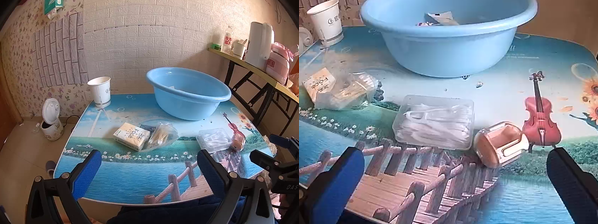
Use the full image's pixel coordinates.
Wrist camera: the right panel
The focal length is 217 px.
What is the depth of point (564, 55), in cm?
34.8
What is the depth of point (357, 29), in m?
0.458
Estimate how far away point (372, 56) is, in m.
0.359
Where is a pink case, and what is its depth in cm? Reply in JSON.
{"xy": [501, 143], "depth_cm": 19.2}
